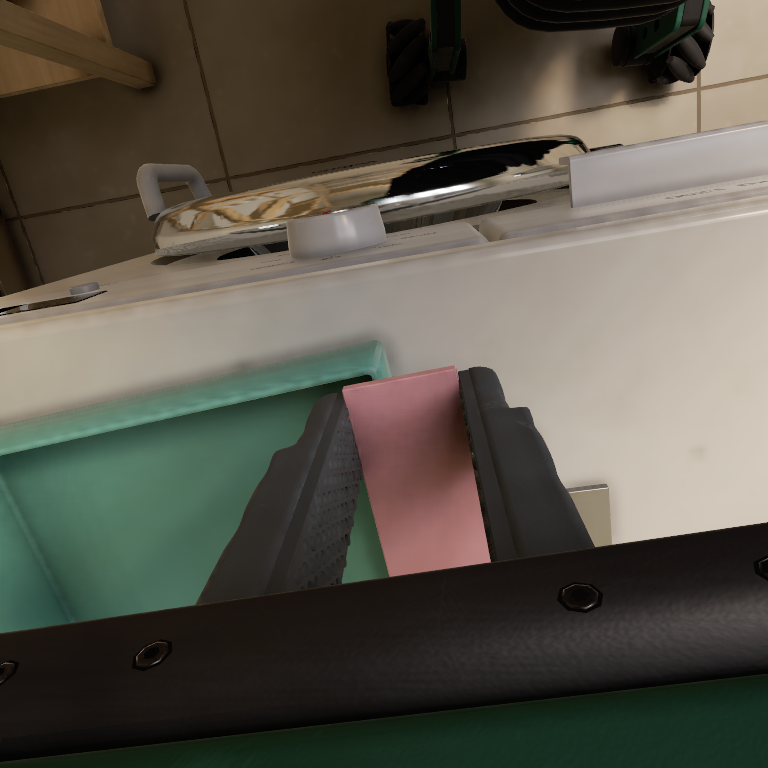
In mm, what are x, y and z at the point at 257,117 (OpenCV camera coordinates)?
(-218, -459, 1013)

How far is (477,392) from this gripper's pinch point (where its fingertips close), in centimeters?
3.3

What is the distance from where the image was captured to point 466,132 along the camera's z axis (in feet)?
3.296

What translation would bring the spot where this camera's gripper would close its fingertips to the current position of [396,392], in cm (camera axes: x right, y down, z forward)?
(-0.5, -0.8, -1.4)

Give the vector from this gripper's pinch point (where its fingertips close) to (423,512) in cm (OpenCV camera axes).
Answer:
(0.4, 3.0, -0.2)

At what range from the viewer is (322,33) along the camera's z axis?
965 mm

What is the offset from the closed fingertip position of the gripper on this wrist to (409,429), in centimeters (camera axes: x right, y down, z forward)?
(-0.1, 0.3, -1.1)

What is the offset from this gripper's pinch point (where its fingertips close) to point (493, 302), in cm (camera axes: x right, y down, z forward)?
(3.8, -4.4, 6.1)

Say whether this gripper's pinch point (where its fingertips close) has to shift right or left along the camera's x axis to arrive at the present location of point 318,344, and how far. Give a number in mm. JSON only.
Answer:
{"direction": "left", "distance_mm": 37}

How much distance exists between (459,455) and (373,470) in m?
0.027

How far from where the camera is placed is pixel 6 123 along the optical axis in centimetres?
103.7

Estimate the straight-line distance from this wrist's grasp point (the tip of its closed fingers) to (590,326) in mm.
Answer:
106

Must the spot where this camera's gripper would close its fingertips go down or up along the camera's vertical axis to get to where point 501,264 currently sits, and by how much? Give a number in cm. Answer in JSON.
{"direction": "up", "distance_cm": 5.9}

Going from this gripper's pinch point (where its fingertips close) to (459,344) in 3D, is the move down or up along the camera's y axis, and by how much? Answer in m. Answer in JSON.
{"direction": "up", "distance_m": 0.027}

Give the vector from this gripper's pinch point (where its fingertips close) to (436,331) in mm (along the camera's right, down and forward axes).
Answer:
(14, -33, 66)

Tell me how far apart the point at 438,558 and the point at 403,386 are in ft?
0.195

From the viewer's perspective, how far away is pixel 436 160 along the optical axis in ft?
1.384

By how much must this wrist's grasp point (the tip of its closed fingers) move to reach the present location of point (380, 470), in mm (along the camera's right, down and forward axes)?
(-9, 16, -6)

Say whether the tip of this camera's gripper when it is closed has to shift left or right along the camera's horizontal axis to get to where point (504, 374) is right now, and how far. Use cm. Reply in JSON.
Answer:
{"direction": "right", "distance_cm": 4.4}

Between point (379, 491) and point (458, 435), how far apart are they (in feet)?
0.100
